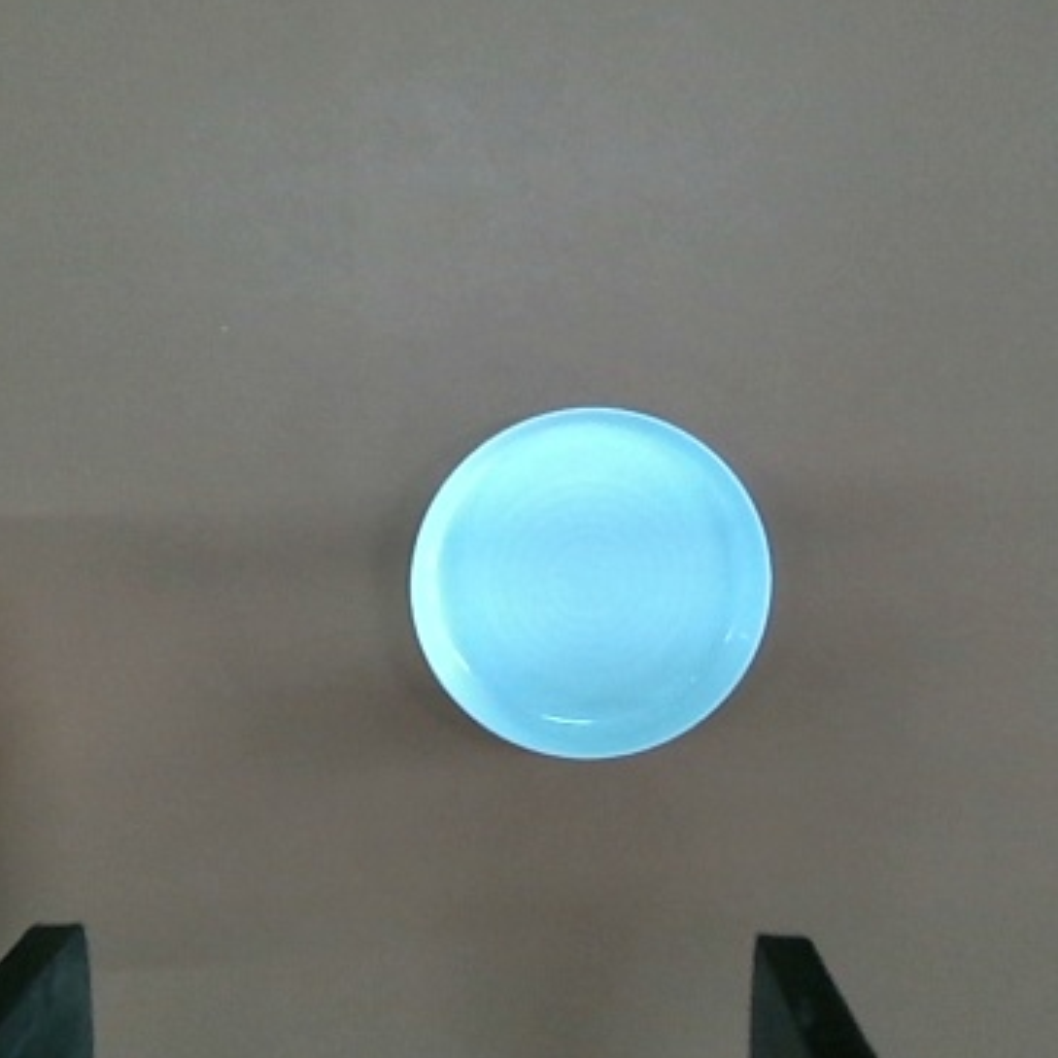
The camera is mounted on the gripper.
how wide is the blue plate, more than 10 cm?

Yep.

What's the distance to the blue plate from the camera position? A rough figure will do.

59 cm.

